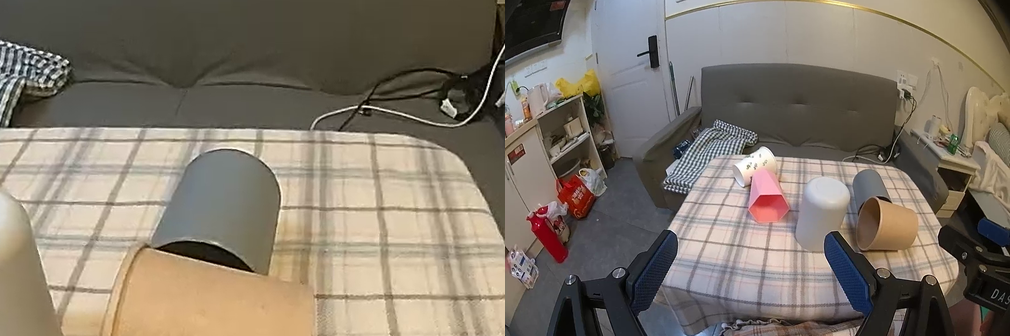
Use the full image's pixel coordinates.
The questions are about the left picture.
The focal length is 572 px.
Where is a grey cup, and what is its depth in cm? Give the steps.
Location: (221, 210)
Opposite edges: (172, 194), (278, 218)
Apparent size = sqrt((278 - 172)**2 + (218 - 194)**2) = 109 px
Real size ~ 6.5 cm
Distance from the camera = focal length * real size / apparent size = 572 * 6.5 / 109 = 34.1 cm
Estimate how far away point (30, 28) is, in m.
1.07
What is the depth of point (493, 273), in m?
0.35
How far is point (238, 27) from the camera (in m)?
0.99
